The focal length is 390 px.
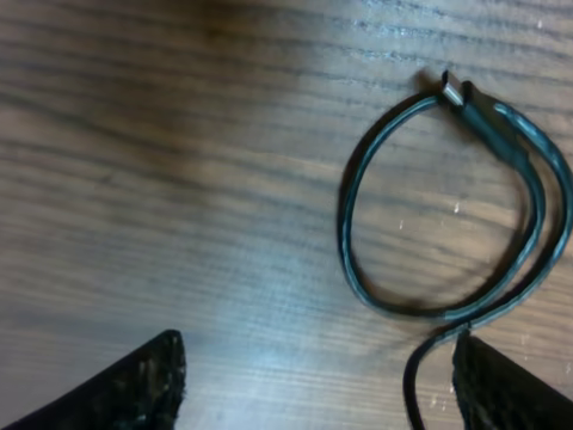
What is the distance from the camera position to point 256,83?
0.109 m

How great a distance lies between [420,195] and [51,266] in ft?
0.400

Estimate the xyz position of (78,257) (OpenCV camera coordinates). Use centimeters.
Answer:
(-6.7, 1.4, 13.1)

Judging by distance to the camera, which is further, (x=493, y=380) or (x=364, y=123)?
(x=364, y=123)

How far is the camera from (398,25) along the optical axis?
10.2 centimetres

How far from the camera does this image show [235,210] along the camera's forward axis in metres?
0.125

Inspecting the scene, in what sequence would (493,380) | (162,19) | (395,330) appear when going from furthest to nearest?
(395,330) > (162,19) > (493,380)

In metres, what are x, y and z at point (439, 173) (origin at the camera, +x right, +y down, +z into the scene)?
(0.049, -0.013, 0.120)

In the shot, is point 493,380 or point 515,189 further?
point 515,189

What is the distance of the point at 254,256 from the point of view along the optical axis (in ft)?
0.433

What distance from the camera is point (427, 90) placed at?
10.9 cm

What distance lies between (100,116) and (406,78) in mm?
86

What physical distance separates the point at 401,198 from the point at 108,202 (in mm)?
91

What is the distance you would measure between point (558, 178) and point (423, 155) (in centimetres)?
4.9

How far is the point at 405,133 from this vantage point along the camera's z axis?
0.376 feet

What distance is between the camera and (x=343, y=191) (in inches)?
4.82

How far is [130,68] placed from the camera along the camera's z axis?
0.351 ft

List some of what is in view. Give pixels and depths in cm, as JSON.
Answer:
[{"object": "plug", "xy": [455, 86], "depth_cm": 10.8}]
